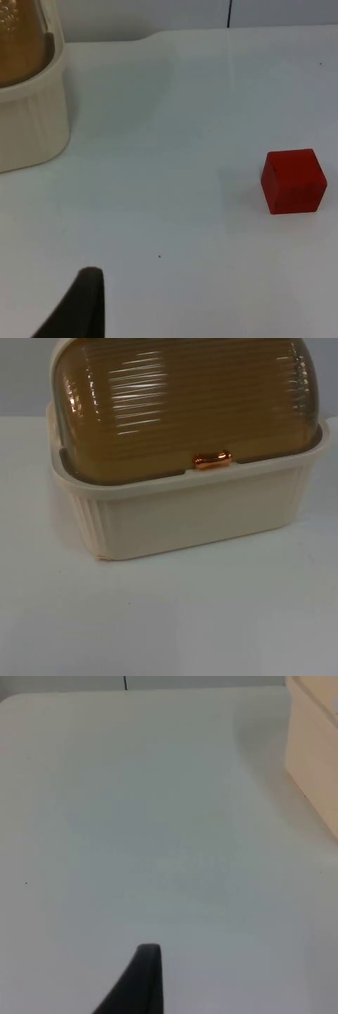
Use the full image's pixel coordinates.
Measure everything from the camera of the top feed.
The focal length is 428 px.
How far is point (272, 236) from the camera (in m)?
0.46
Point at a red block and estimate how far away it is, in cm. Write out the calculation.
Position in the image: (293, 181)
Opposite edges: (261, 184), (325, 179)
Size in the image = √((325 - 261)² + (184 - 179)²) = 64 px
Actual size ≈ 7.1 cm
Distance = focal length · actual size / size in the image = 428 · 7.1 / 64 = 47.5 cm
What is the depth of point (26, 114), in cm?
49.0
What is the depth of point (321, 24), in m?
0.75
